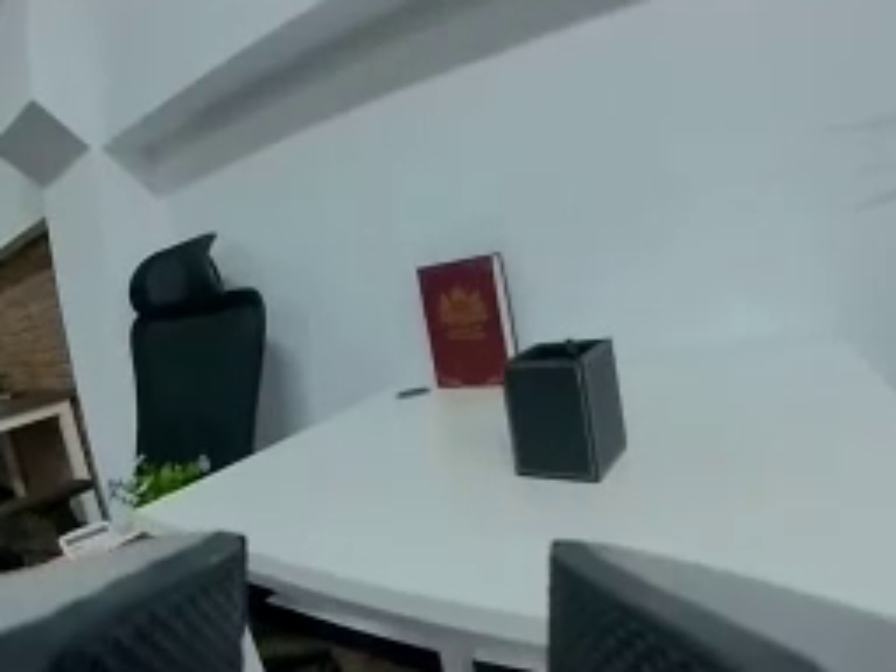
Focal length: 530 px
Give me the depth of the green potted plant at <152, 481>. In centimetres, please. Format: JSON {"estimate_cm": 102.7}
